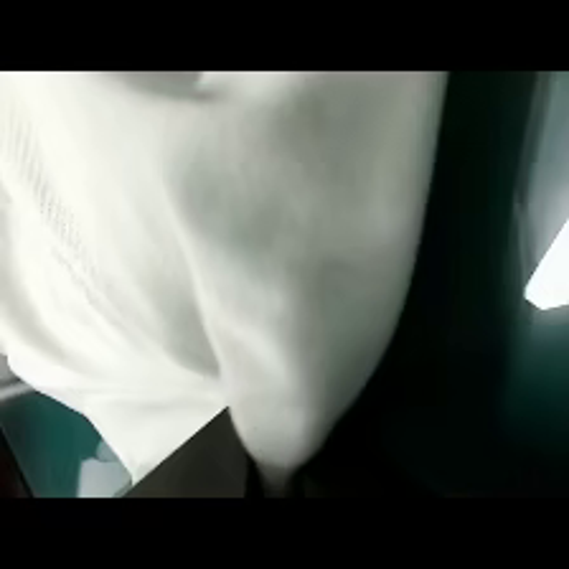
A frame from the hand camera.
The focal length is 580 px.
What distance is the spot at pixel (201, 471) from the camera at?
Answer: around 113 millimeters
Could you estimate how far the spot at pixel (204, 466) is from the camera?
Answer: around 115 millimeters
I need the actual distance from the spot at pixel (186, 461) to the spot at pixel (189, 458), not the on-screen one.
Answer: around 1 millimeter
Estimate the real-world distance between the spot at pixel (204, 466) and the spot at pixel (201, 471).
Answer: around 2 millimeters
Estimate depth: the spot at pixel (189, 458).
Answer: around 119 millimeters
How far from the camera would you say the spot at pixel (186, 461) is?
Answer: around 118 millimeters
